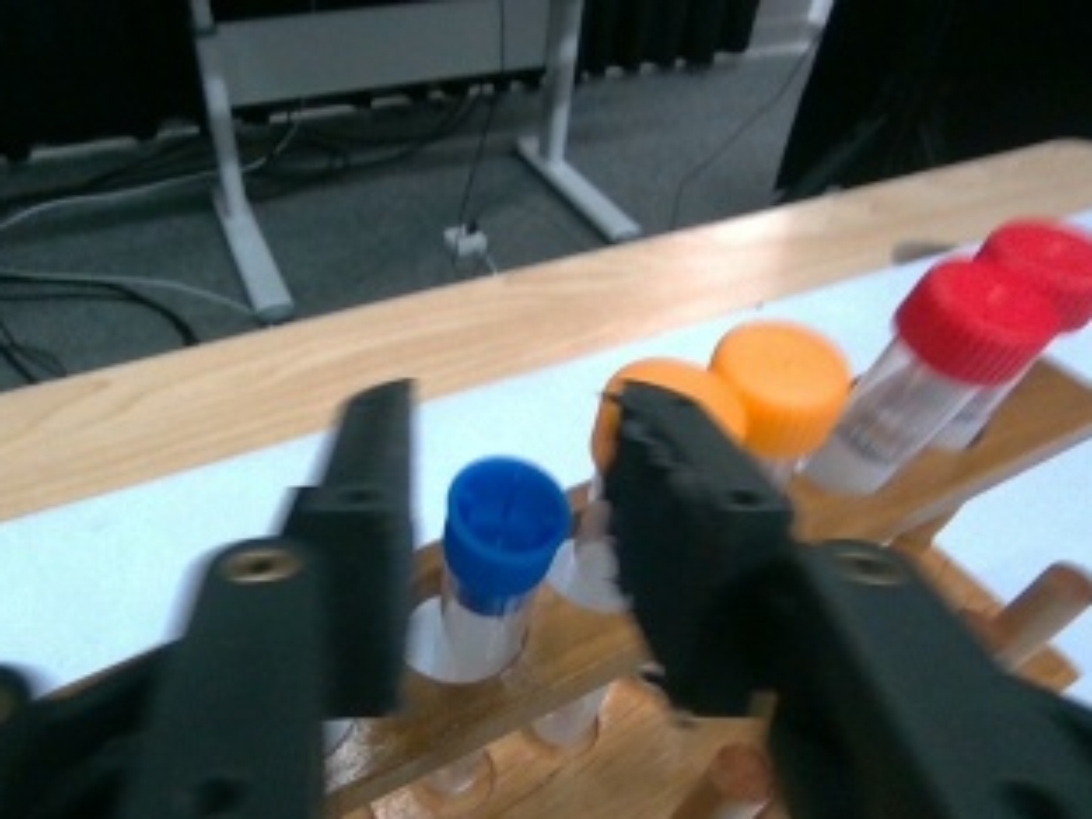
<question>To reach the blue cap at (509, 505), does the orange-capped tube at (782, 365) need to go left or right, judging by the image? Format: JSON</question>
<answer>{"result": "left"}</answer>
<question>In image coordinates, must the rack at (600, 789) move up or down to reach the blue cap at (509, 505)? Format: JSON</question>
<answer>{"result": "up"}</answer>
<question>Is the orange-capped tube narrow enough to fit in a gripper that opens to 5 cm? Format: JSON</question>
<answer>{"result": true}</answer>
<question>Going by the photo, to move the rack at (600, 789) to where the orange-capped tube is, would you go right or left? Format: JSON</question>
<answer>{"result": "right"}</answer>
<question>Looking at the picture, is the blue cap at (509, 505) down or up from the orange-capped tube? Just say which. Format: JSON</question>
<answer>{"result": "down"}</answer>
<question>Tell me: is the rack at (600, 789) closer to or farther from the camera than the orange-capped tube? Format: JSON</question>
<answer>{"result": "farther"}</answer>
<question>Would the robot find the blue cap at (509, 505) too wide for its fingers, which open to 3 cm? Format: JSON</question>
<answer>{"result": false}</answer>
